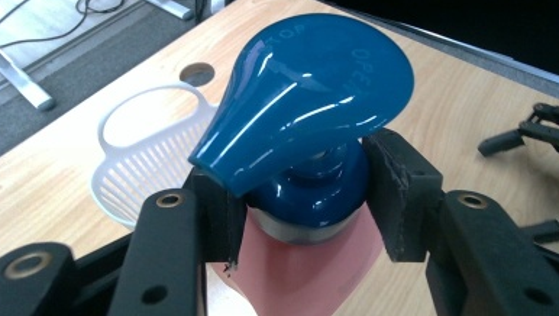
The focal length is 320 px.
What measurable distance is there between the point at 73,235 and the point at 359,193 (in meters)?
0.332

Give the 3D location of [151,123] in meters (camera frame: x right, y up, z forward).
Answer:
(-0.160, 0.043, 0.396)

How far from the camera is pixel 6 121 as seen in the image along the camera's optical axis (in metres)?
1.273

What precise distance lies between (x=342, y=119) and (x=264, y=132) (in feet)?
0.055

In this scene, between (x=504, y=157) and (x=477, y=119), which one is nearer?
(x=504, y=157)

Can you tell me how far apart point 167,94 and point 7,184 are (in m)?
0.203

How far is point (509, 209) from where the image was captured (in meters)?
0.316

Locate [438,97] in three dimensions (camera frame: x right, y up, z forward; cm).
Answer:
(20.5, 7.8, 40.0)

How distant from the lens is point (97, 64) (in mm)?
1446

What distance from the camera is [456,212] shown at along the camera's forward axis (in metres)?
0.069

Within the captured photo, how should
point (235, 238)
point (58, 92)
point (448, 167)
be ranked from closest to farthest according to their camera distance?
1. point (235, 238)
2. point (448, 167)
3. point (58, 92)

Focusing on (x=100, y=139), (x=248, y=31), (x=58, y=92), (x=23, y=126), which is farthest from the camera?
(x=58, y=92)

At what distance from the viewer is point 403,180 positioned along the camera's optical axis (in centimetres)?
8.1

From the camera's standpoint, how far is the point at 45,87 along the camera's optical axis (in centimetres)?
136.9

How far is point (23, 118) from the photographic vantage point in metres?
1.277

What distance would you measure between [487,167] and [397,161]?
1.069 feet

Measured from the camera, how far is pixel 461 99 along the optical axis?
39.7 centimetres

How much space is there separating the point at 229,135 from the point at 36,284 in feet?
0.140

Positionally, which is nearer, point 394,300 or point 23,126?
point 394,300

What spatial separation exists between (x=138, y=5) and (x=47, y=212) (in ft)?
5.605

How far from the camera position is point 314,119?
0.214ft

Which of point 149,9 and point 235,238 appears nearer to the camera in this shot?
point 235,238

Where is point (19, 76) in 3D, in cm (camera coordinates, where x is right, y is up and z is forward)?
(-112.2, 35.4, 136.0)
